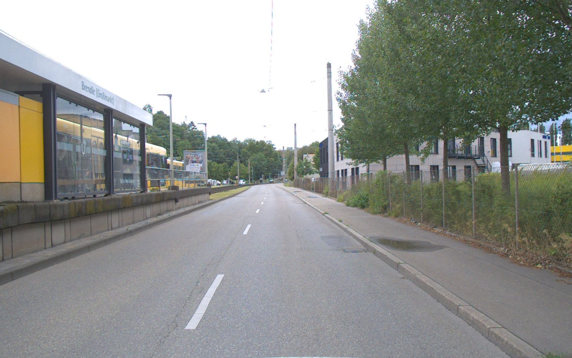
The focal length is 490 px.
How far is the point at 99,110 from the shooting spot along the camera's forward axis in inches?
511

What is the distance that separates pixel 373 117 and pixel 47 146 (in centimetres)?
1297

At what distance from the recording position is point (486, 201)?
10.8m

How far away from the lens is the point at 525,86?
819 cm

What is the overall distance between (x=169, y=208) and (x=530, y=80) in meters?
15.8

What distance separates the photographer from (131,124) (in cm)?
1581

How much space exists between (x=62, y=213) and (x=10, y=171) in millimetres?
1622

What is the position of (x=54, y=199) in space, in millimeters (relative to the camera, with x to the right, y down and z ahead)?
(-4762, 401, 10092)

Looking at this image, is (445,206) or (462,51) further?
(445,206)

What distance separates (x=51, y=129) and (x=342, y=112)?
62.5ft

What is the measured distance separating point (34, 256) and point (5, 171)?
151cm

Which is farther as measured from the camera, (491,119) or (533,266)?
(491,119)

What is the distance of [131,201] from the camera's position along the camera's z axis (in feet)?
48.7

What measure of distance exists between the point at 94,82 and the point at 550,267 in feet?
34.8

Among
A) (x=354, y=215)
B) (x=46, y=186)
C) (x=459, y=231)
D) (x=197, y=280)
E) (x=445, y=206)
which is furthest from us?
(x=354, y=215)

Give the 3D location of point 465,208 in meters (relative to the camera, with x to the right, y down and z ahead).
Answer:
(4.59, 0.71, 12.44)

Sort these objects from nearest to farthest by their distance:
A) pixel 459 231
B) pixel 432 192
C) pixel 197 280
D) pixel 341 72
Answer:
pixel 197 280 → pixel 459 231 → pixel 432 192 → pixel 341 72

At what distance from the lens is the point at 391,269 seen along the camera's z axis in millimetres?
8348

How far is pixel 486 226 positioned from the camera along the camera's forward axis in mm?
10763

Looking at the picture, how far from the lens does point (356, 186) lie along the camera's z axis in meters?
27.3

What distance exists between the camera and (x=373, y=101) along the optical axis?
19.3 metres

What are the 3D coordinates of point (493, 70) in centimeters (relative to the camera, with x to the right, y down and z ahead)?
(380, -189, 890)

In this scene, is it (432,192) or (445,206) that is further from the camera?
(432,192)
